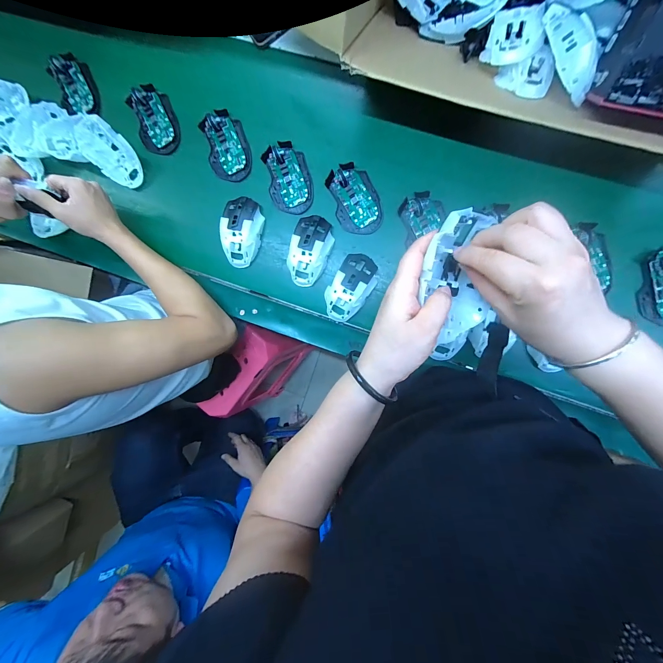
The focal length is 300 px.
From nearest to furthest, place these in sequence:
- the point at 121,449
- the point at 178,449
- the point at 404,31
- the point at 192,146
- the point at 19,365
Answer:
the point at 19,365, the point at 404,31, the point at 192,146, the point at 121,449, the point at 178,449

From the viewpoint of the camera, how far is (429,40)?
1.401 ft

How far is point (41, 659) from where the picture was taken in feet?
1.827

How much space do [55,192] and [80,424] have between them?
1.131 feet

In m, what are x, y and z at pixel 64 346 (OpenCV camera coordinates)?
(-0.323, 0.018, 0.360)

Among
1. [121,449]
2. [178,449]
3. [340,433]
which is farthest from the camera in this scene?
[178,449]

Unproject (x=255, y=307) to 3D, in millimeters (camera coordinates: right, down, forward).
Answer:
(-138, -43, 538)

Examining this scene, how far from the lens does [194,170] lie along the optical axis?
0.533m

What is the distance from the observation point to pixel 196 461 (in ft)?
3.585

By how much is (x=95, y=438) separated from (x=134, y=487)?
283 millimetres

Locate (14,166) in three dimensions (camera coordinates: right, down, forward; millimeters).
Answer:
(-464, -241, 436)

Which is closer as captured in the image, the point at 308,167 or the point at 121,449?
the point at 308,167

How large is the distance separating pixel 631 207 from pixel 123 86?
2.859 feet

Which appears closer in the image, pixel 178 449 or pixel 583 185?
pixel 583 185

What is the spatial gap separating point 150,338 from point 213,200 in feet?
0.920

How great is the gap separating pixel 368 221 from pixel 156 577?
2.822 ft

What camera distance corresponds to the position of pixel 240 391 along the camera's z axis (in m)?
0.867

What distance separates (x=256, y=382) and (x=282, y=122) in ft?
2.109

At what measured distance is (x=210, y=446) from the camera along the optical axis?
1.111 m

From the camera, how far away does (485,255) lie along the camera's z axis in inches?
8.70

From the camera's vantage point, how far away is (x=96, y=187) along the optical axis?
464 millimetres

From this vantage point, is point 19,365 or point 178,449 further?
point 178,449

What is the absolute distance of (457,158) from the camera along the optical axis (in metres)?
0.473
